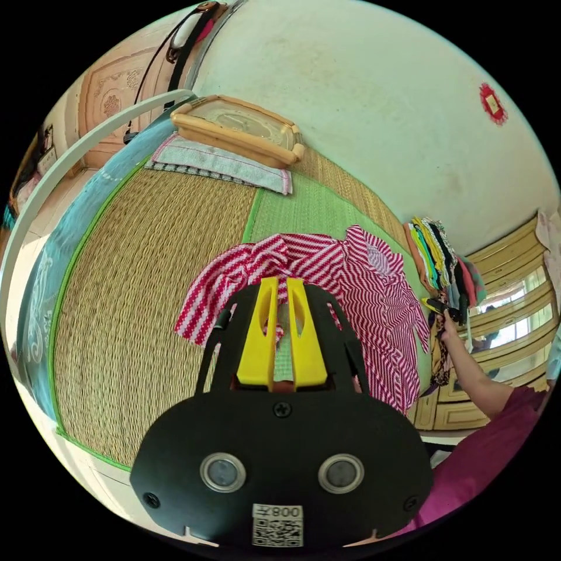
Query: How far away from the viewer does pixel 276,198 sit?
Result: 39.5 centimetres
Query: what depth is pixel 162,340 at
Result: 18.9 centimetres
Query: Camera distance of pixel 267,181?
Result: 36.7 centimetres
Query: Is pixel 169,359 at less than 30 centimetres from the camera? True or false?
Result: true
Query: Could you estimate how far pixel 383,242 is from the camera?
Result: 56.7 centimetres
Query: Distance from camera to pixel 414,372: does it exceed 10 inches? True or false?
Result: true
